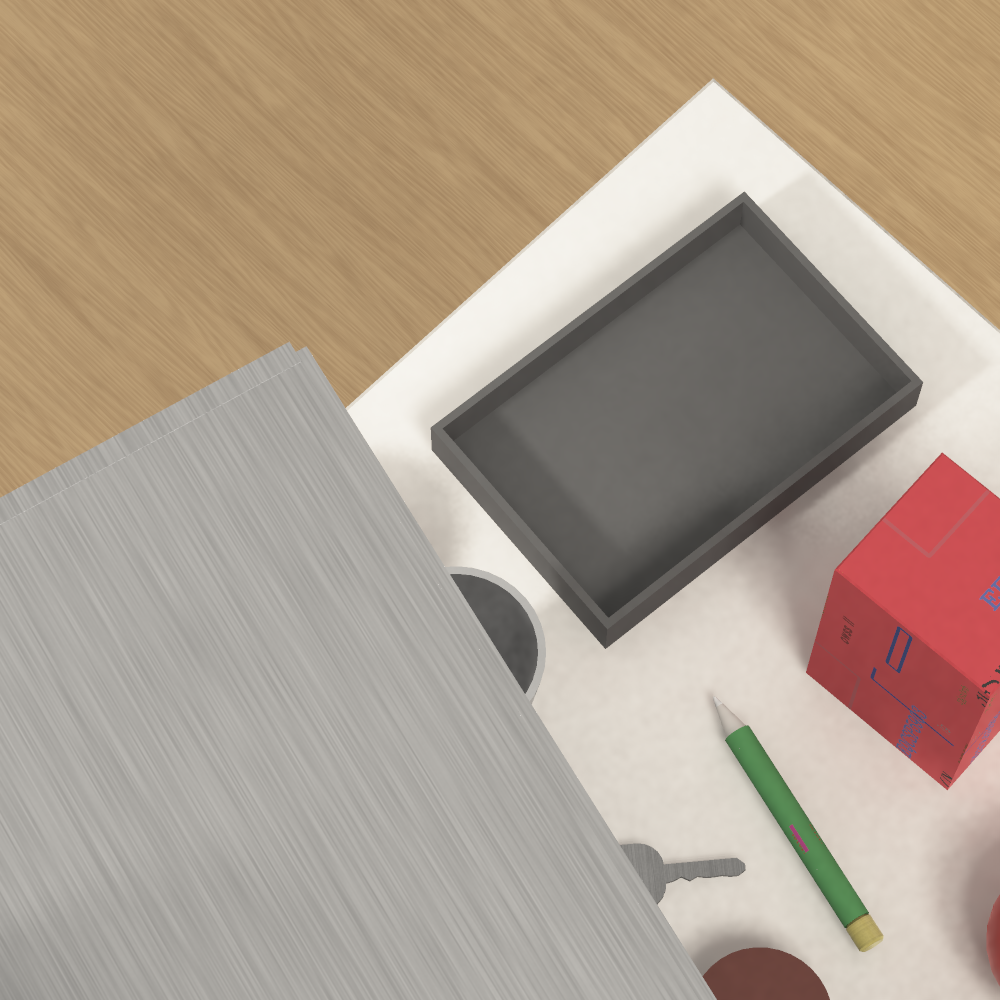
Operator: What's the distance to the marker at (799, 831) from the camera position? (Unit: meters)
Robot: Around 1.29 m.
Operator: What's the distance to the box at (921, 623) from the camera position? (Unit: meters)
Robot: Around 1.20 m.
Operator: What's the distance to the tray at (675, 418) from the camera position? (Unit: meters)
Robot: Around 1.36 m.
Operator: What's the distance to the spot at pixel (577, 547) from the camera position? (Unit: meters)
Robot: Around 1.34 m.
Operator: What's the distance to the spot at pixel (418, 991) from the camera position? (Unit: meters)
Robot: Around 0.85 m.
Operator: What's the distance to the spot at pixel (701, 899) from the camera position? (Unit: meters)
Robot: Around 1.29 m.
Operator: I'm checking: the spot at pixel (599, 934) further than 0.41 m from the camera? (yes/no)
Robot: Yes.
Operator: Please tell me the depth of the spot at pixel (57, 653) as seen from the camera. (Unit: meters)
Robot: The spot at pixel (57, 653) sits about 0.89 m away.
